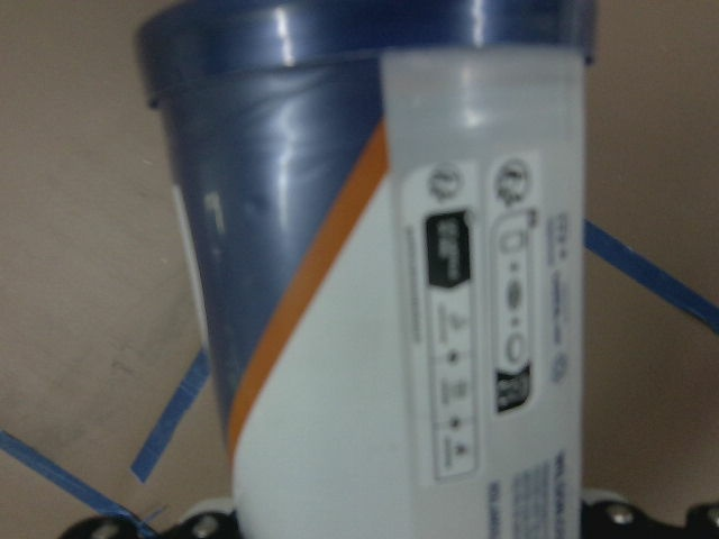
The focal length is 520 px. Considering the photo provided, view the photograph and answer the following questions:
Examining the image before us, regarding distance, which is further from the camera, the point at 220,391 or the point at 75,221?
the point at 75,221

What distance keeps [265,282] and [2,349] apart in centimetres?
22.6

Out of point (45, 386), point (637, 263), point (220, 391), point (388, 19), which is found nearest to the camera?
point (388, 19)

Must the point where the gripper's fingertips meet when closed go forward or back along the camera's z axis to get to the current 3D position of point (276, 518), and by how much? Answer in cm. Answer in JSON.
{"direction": "back", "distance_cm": 6.1}

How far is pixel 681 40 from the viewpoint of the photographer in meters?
0.213

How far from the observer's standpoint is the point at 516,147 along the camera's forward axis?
0.294 ft

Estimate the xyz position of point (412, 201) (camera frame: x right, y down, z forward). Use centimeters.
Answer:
(0.8, -1.1, 8.4)

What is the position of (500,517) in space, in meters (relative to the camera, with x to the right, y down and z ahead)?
(0.026, 0.046, 0.097)

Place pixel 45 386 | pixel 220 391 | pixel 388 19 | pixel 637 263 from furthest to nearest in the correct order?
1. pixel 45 386
2. pixel 637 263
3. pixel 220 391
4. pixel 388 19

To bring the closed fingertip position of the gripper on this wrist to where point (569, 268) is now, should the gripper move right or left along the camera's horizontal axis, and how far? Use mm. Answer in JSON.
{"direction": "right", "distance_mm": 31}

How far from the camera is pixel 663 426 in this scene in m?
0.236

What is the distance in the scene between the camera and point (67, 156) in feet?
0.771

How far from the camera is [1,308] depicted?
0.810ft

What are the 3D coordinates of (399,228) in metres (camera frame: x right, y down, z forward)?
(0.006, -0.007, 0.084)

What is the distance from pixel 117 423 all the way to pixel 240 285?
19.8 cm

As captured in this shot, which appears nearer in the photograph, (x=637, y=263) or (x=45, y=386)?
(x=637, y=263)

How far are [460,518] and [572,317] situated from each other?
0.165 ft

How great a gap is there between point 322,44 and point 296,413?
0.062 metres

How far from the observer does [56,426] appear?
0.254 m

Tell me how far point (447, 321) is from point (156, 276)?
7.38 inches

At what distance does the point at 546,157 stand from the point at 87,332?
0.228m

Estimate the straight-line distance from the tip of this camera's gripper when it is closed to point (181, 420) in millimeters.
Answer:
133

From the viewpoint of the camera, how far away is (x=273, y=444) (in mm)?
95

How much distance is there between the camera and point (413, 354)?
8.8 cm

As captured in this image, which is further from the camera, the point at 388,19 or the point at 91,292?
the point at 91,292

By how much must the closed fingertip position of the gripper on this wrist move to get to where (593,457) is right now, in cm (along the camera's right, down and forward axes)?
(9.5, 2.8, 7.9)

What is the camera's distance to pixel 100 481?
10.08 inches
